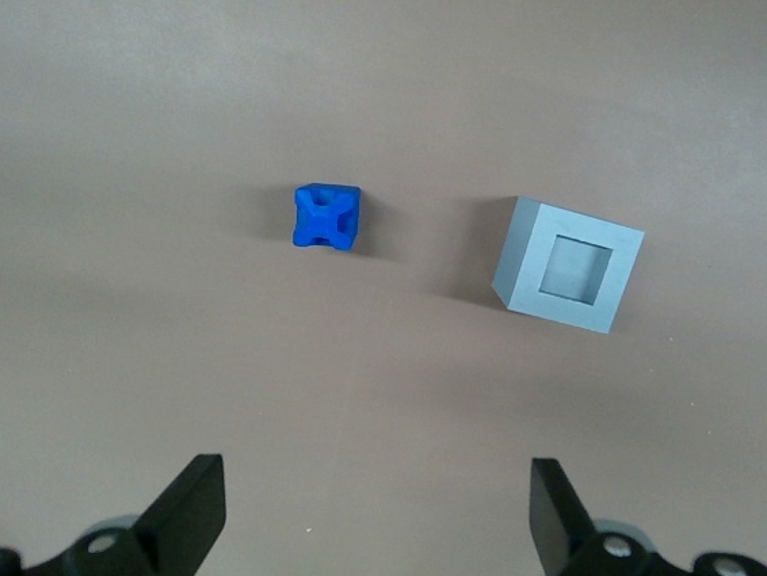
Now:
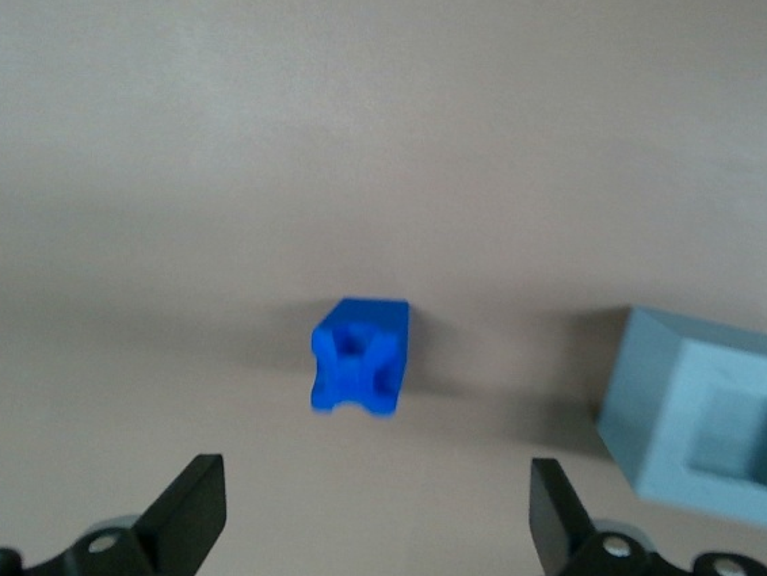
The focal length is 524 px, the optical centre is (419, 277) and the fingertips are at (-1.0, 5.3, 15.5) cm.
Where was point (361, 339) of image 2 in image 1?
[328, 198]
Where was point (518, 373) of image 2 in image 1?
[437, 243]
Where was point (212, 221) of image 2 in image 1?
[213, 120]
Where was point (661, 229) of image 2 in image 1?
[538, 142]
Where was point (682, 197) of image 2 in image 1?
[552, 120]
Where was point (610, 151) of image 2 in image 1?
[505, 84]
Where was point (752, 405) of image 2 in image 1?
[582, 250]
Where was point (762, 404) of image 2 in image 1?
[589, 250]
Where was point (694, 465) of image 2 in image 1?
[545, 291]
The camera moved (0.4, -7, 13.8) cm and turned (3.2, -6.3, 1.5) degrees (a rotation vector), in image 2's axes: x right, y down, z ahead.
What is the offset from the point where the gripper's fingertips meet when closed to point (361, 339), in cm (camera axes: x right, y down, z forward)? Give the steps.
In image 1: (328, 198)
Lens distortion: small
Corrected for the turn = (328, 198) rotated by (-3.2, 6.3, -1.5) degrees = (385, 230)
Disparity in y = 230 − 339 = -109 px
Pixels from centre = 230 − 277 = -47 px
Depth = (focal length × move down − pixels from centre × move ahead) / disparity = (524 × (-7) − (-47) × 13.8) / (-109) = (-3668 − (-648.6)) / (-109) = -3019.4 / (-109) = 27.7 cm
Right of the camera = (x − centre x) × depth / focal length = (361 − 419) × 27.7 / 524 = -3.1 cm
Down from the camera = (y − centre y) × depth / focal length = (339 − 277) × 27.7 / 524 = 3.3 cm
Offset = (right, down, depth) − fingertips = (-3.1, 3.3, 27.7) − (-1.0, 5.3, 15.5) = (-2.1, -2.0, 12.2) cm
Between the fingers? no
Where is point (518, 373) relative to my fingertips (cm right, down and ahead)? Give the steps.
In image 1: (437, 243)
Lens distortion: small
Corrected for the turn = (437, 243) rotated by (-3.2, 6.3, -1.5) degrees = (495, 271)
Disparity in y = 271 − 373 = -102 px
Pixels from centre = 271 − 277 = -6 px
Depth = (focal length × move down − pixels from centre × move ahead) / disparity = (524 × (-7) − (-6) × 13.8) / (-102) = (-3668 − (-82.8)) / (-102) = -3585.2 / (-102) = 35.1 cm
Right of the camera = (x − centre x) × depth / focal length = (518 − 419) × 35.1 / 524 = 6.6 cm
Down from the camera = (y − centre y) × depth / focal length = (373 − 277) × 35.1 / 524 = 6.4 cm
Offset = (right, down, depth) − fingertips = (6.6, 6.4, 35.1) − (-1.0, 5.3, 15.5) = (7.6, 1.1, 19.6) cm
Between the fingers? no
